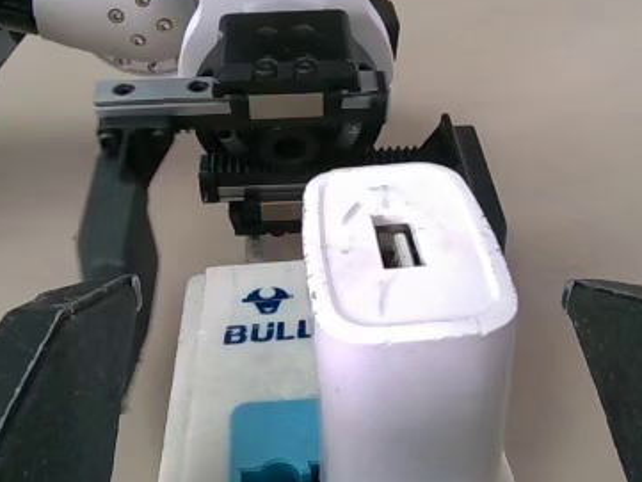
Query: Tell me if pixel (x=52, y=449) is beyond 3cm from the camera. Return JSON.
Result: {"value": true}
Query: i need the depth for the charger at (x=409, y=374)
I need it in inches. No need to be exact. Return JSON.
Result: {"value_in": 4}
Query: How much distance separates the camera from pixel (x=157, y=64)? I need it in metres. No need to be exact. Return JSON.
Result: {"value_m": 0.27}
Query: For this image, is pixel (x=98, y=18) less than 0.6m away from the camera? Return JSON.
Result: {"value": true}
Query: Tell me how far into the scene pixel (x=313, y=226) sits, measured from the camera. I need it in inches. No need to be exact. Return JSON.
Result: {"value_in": 4}
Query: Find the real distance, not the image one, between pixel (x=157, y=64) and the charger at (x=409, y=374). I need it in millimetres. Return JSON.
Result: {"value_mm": 210}
